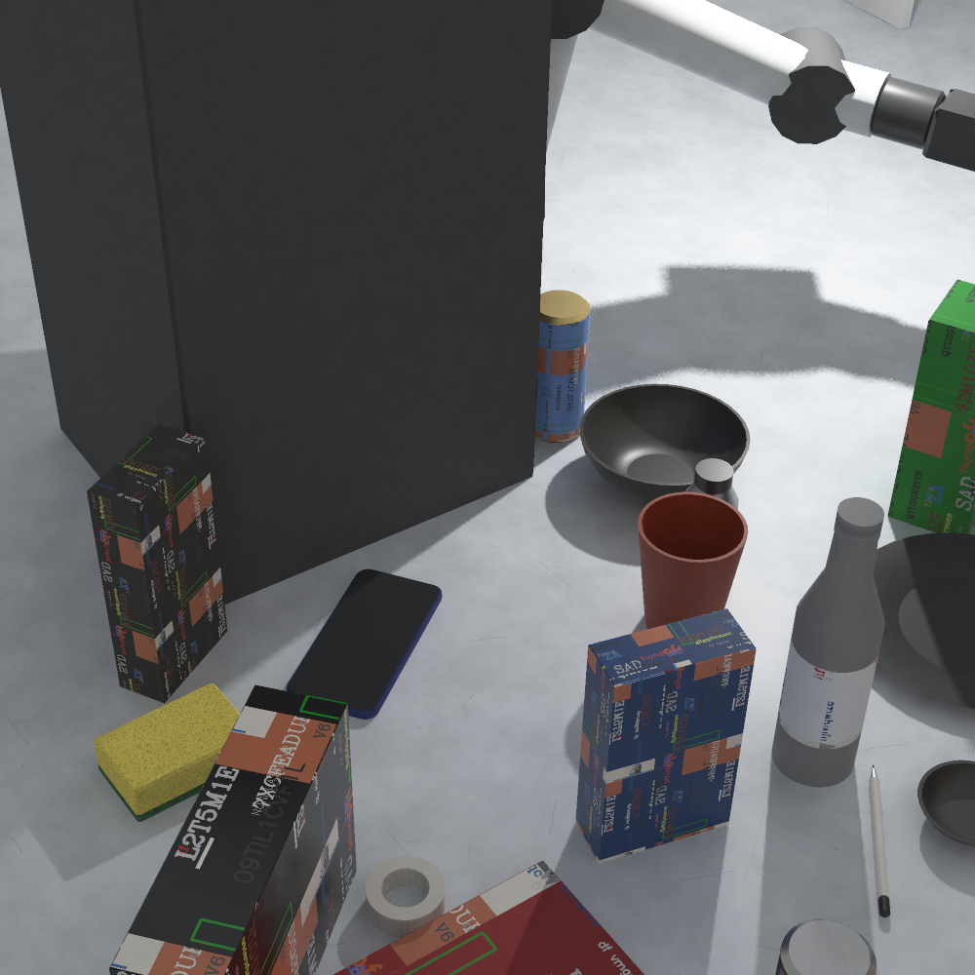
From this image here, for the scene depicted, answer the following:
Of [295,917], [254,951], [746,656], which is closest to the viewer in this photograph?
[254,951]

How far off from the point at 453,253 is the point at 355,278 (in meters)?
0.088

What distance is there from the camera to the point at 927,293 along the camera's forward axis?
1740 mm

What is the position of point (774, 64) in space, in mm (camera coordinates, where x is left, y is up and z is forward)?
(-258, 379, 1516)

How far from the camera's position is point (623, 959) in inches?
42.57

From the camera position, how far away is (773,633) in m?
1.338

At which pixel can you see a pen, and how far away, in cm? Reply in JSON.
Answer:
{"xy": [878, 845], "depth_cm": 116.2}

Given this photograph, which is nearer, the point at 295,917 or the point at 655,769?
the point at 295,917

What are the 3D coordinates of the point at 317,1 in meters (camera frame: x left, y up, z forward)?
(0.112, 0.319, 1.107)

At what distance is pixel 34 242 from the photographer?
139.8cm

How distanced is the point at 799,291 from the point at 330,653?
2.318ft

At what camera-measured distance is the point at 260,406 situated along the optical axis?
4.150 ft

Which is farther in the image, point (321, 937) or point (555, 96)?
point (555, 96)

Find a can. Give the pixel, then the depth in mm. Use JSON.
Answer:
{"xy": [562, 365], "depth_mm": 1473}

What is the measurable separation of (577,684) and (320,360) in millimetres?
315

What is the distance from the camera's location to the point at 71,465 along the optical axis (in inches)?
58.81

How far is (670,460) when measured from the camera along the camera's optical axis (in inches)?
59.27

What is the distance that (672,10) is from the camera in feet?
4.745

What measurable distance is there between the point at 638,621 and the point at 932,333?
0.325 meters
